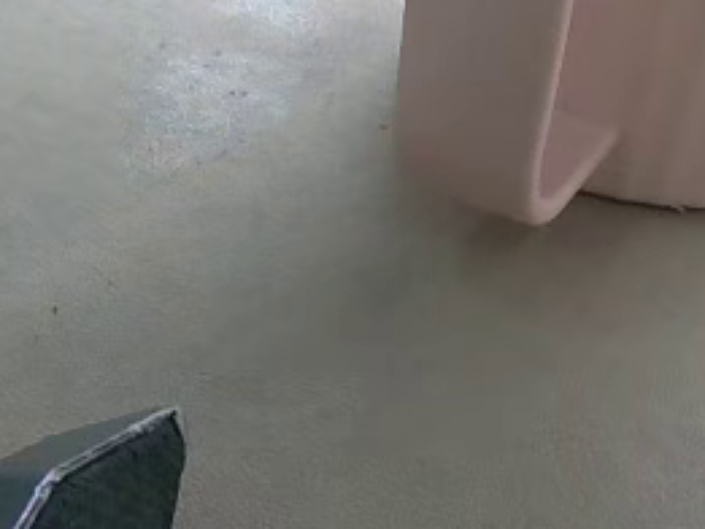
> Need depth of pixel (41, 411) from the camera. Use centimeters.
Roughly 12.0 centimeters
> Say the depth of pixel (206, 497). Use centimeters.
Roughly 11.1 centimeters
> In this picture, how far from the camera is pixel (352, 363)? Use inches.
Roughly 4.9 inches
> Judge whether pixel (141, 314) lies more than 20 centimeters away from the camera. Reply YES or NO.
NO
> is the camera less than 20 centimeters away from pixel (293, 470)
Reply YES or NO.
YES
